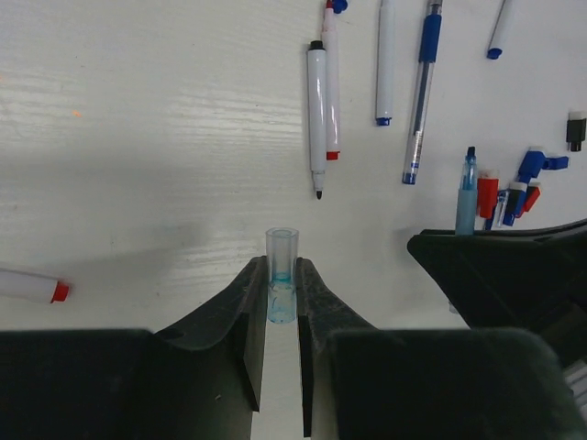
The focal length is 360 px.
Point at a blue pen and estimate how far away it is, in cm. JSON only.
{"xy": [468, 192], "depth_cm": 21.7}
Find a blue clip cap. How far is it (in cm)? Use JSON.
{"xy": [553, 162], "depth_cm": 34.4}
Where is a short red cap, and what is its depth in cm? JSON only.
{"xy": [61, 289], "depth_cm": 15.4}
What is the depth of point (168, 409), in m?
0.04
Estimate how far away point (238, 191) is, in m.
0.19
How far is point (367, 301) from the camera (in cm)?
26.0
